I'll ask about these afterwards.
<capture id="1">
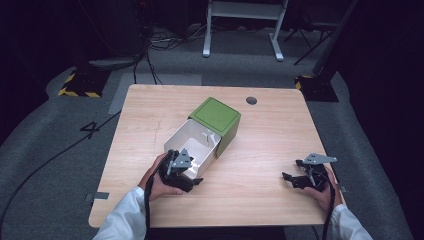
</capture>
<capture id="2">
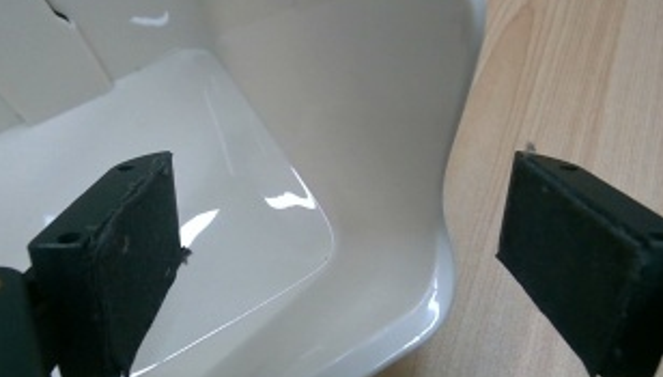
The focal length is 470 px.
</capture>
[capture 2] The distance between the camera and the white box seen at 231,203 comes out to 0.17 metres.
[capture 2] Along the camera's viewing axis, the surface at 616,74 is 0.20 metres out.
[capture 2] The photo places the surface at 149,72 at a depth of 0.19 metres.
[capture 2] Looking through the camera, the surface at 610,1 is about 0.22 metres away.
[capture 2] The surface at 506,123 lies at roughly 0.18 metres from the camera.
